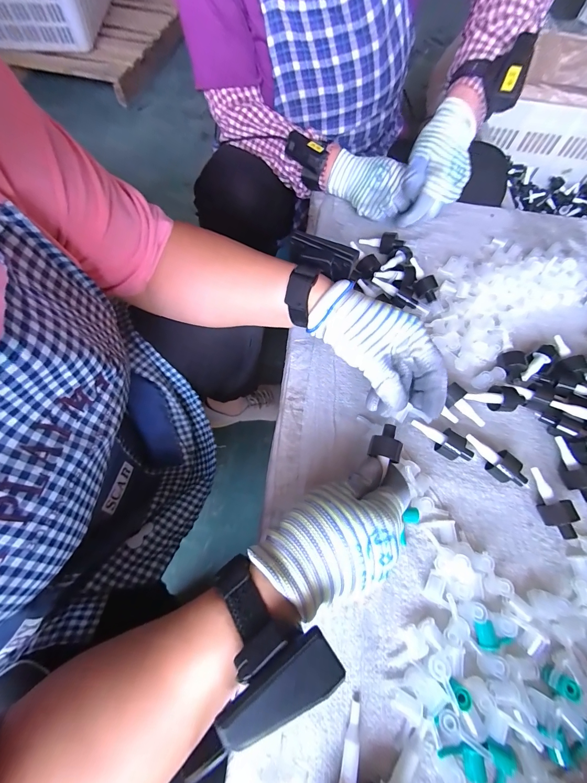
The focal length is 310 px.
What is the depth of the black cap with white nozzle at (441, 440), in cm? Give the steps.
Edge pixels: (411, 421), (472, 458)
Real size ≈ 8.0 cm
Size in the image = sqrt((472 - 411)^2 + (458 - 421)^2) = 71 px
Depth = focal length * real size / size in the image = 310 * 8.0 / 71 = 34.9 cm
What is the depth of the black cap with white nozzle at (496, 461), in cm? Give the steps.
Edge pixels: (466, 436), (527, 484)
Real size ≈ 8.6 cm
Size in the image = sqrt((527 - 466)^2 + (484 - 436)^2) = 78 px
Depth = focal length * real size / size in the image = 310 * 8.6 / 78 = 34.2 cm
